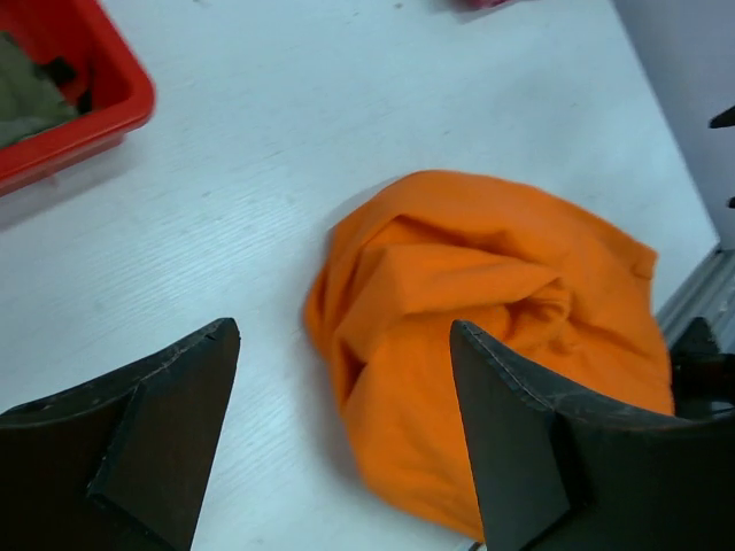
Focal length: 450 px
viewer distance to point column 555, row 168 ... 55.2 cm
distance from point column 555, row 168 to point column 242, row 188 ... 38.8 cm
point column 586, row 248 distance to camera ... 46.9 cm
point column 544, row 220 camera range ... 43.8 cm
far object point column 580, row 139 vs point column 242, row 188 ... point column 580, row 139
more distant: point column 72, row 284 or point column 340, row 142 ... point column 340, row 142
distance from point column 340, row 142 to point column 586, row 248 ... 27.7 cm
